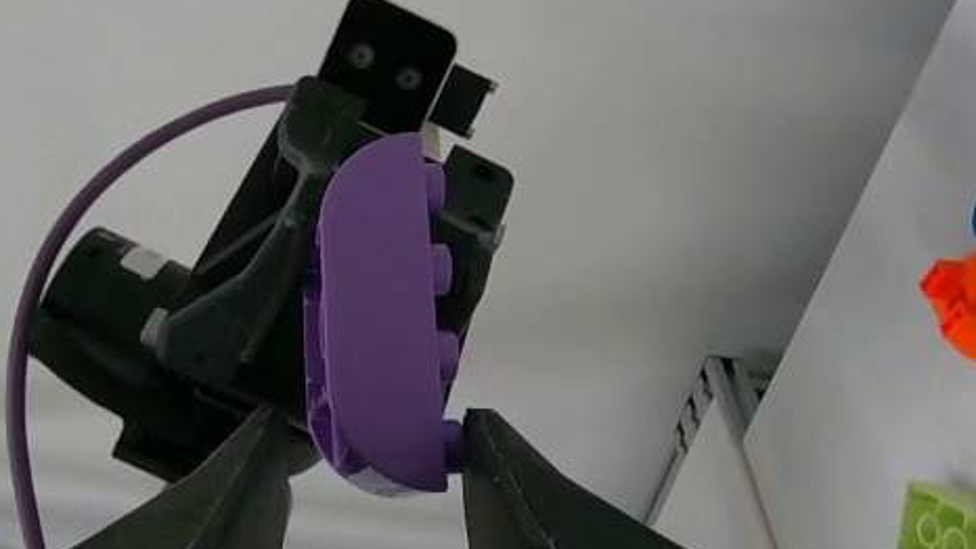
**Question:** What's the lateral misalignment of the small lime green plastic brick at pixel <949, 522> relative to the jaws?
**Answer:** 22.0 cm to the right.

**Question:** How far past the fingertips, in the pointing direction, is the small lime green plastic brick at pixel <949, 522>?
**Answer:** About 5.9 cm.

